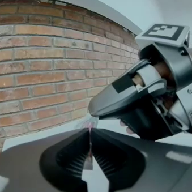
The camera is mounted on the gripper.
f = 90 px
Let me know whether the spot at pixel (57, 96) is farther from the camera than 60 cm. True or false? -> False.
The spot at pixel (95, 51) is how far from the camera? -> 49.6 cm.
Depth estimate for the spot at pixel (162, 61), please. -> 10.4 cm.
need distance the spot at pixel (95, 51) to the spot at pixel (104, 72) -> 16.5 cm.
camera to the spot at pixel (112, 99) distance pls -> 11.7 cm.
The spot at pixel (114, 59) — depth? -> 62.0 cm.
